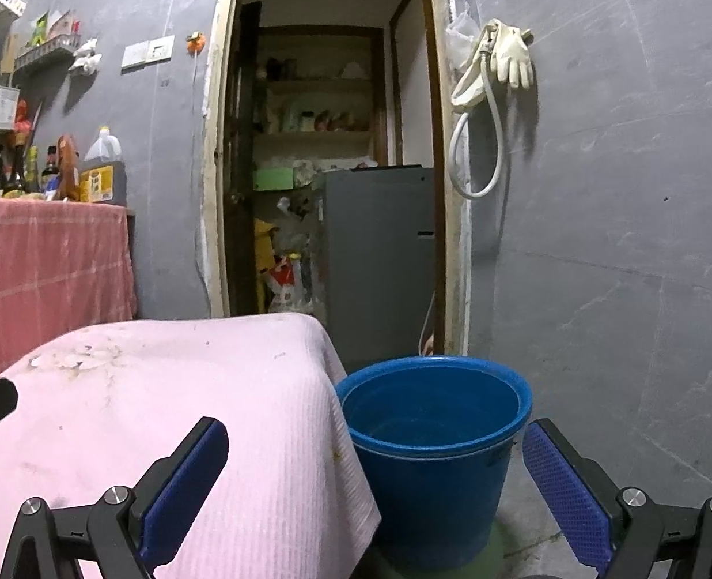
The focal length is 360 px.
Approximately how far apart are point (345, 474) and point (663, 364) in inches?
22.63

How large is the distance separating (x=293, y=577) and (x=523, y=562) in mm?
645

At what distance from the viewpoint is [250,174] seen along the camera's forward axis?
177.8cm

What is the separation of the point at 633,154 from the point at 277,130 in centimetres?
205.0

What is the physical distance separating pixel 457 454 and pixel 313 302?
164.5cm

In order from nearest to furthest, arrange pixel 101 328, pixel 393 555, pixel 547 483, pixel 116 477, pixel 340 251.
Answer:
pixel 547 483
pixel 116 477
pixel 393 555
pixel 101 328
pixel 340 251

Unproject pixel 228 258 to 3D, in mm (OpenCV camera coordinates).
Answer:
(-391, -100, 1039)

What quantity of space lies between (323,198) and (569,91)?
954mm

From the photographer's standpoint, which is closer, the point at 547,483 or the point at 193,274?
the point at 547,483

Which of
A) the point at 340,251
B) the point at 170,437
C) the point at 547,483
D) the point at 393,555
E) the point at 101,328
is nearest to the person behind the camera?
the point at 547,483

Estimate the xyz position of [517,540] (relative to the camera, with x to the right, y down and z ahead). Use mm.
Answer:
(344, 531, 558)

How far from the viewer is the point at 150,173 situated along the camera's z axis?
0.843 metres

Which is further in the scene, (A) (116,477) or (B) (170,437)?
(B) (170,437)

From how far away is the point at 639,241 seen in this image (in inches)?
19.70

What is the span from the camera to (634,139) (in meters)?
0.470

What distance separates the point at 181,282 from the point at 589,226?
1.033m

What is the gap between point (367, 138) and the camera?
7.199ft

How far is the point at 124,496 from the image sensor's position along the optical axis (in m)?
0.060

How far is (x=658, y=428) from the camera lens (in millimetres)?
431

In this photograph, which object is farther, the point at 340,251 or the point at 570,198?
the point at 340,251

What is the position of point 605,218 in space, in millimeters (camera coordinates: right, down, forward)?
(507, -156, 585)

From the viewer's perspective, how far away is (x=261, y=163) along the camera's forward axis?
2094 mm

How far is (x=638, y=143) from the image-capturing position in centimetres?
46.3
